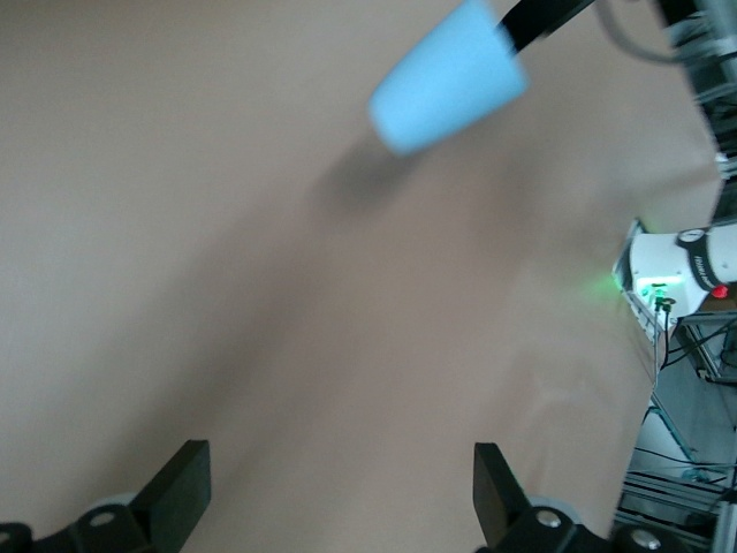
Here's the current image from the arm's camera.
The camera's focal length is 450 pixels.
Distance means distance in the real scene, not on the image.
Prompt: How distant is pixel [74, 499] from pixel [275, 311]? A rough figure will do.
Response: 24 centimeters.

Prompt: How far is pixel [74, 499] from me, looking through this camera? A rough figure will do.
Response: 38 centimeters.

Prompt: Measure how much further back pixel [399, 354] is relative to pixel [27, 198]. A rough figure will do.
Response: 21 centimeters.

